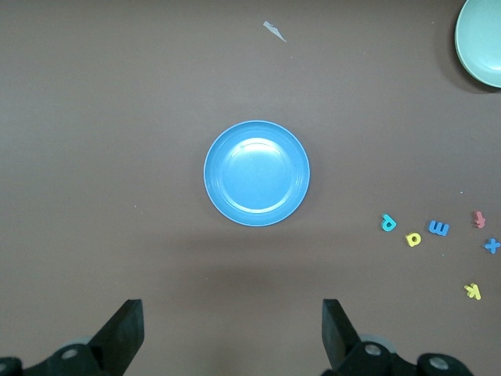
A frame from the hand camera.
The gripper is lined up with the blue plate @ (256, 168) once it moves 1 in right and 3 in up.
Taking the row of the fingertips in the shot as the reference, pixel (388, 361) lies below it.
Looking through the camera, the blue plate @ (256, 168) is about 23 in away.
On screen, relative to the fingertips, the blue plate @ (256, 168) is higher.
